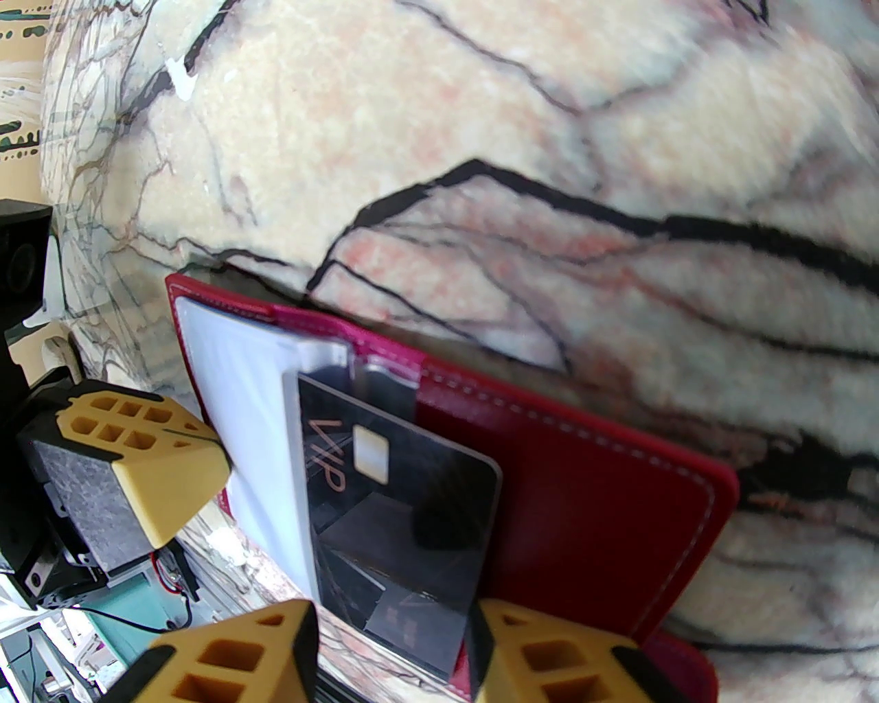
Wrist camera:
In the image, to point at the dark card, up or down for the end effector?
A: down
B: up
B

how far forward along the tool axis is the dark card relative to the finger tips
Give it in m. A rough figure will do.
0.01 meters

